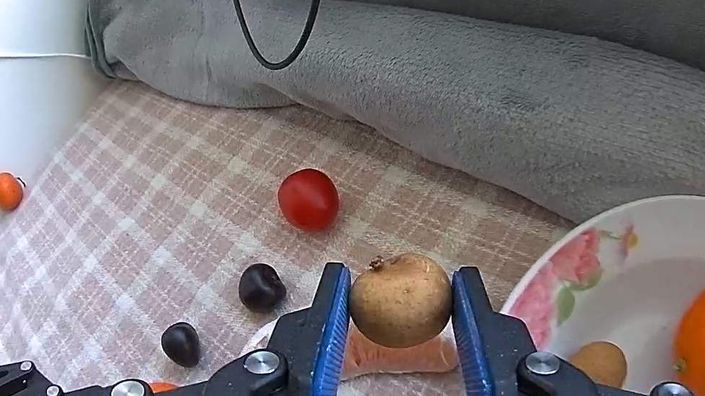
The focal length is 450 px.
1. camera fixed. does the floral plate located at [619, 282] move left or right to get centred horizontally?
Left.
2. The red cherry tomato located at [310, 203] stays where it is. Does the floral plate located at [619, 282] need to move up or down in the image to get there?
Up.
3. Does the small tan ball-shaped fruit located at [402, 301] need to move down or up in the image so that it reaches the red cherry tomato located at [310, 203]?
Up.
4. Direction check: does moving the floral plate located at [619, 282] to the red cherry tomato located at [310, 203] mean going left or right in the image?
Left.
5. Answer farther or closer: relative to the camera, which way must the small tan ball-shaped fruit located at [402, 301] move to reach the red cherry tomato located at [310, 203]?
Farther.
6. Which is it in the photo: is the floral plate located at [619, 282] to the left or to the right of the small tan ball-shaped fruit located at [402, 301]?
Right.
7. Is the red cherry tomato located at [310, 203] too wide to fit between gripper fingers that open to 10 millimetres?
Yes.
